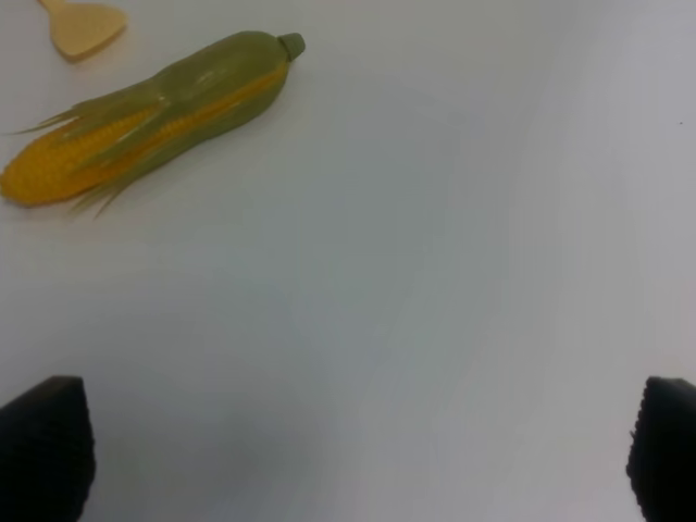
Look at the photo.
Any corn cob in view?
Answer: yes
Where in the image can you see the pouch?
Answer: no pouch visible
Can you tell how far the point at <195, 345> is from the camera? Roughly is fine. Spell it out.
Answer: three hundred seventy-one millimetres
